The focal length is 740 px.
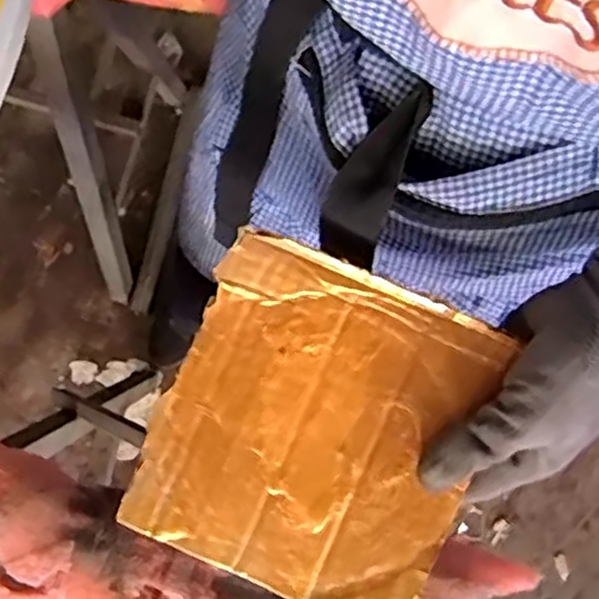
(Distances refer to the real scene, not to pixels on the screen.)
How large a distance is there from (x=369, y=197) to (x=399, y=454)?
0.124 metres

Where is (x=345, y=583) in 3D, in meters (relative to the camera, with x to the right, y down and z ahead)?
(0.023, 0.140, 0.359)

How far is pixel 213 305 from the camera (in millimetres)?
364

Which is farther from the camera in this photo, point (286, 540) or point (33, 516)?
point (33, 516)

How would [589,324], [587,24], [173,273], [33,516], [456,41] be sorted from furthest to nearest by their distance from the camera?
[173,273] > [33,516] > [589,324] > [456,41] > [587,24]

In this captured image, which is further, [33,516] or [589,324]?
[33,516]

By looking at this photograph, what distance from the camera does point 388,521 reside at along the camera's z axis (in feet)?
1.175

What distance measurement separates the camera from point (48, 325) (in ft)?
4.215

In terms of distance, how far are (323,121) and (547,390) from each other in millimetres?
167

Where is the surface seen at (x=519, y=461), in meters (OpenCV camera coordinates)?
(0.102, 0.075, 0.346)

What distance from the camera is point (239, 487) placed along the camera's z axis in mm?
363

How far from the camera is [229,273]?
0.363 m

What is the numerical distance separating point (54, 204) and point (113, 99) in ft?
0.767

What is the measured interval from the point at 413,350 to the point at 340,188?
3.42 inches

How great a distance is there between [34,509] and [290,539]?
0.230 meters

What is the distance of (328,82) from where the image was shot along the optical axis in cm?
37.0

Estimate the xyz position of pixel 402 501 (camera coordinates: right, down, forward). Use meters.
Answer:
(0.050, 0.098, 0.358)

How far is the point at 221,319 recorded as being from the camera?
1.194ft

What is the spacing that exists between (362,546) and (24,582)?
0.267 metres

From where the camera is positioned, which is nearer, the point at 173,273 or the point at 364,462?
the point at 364,462

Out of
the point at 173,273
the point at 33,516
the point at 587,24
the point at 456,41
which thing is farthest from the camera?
the point at 173,273

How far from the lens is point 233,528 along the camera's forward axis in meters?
0.360

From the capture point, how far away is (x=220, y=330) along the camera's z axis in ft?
1.195
